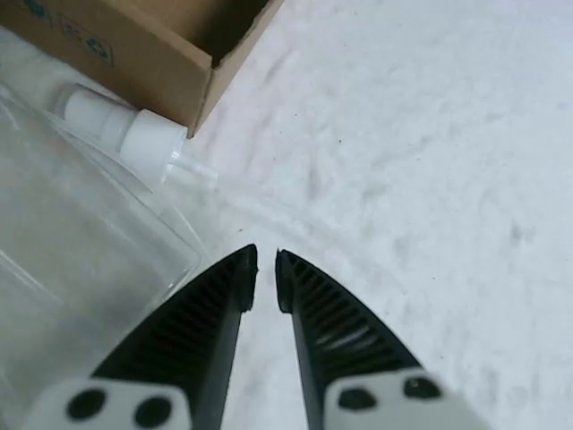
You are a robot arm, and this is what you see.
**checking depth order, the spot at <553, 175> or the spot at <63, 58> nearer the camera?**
The spot at <63, 58>.

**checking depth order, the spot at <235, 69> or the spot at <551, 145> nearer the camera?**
The spot at <235, 69>.

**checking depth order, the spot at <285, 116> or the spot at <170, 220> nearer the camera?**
The spot at <170, 220>.

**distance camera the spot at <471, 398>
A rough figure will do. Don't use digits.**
Eighteen centimetres.

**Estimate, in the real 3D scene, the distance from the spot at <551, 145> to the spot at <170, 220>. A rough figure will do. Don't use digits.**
Twenty-two centimetres.

